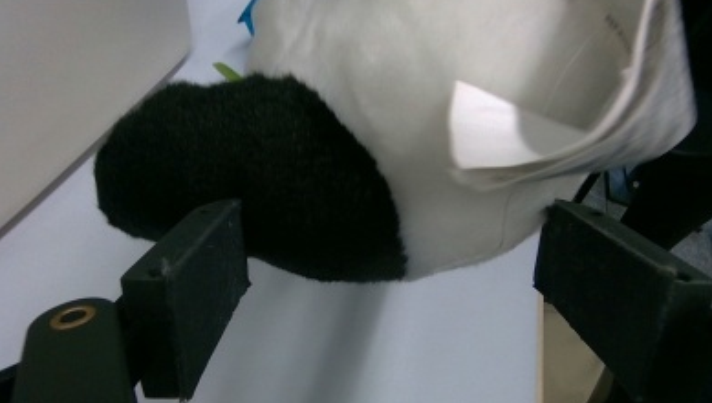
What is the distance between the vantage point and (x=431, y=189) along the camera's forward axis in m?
0.110

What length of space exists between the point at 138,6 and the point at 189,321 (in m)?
0.259

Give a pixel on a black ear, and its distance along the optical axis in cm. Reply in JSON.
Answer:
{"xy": [262, 174], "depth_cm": 9.4}

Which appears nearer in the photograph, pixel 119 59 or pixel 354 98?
pixel 354 98

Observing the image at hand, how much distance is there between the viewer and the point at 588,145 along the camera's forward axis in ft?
0.258

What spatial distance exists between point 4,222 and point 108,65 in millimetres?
109

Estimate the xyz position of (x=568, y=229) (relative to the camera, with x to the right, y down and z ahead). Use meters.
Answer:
(0.048, 0.006, 0.090)

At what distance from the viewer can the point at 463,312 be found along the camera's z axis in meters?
0.241

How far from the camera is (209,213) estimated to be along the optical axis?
0.086 meters

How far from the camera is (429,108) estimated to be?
9.9 centimetres

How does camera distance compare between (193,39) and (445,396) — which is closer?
(445,396)

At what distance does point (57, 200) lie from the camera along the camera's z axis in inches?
9.54

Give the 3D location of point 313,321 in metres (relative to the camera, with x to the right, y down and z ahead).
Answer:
(-0.023, 0.067, 0.223)

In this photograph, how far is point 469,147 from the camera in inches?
3.27

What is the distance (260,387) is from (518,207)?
0.166 meters

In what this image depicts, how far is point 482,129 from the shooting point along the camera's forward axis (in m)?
0.083

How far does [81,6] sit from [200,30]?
15.3 cm

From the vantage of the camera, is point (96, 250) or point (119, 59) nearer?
point (96, 250)

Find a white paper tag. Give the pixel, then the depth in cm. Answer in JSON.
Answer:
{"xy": [555, 130], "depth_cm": 8.0}
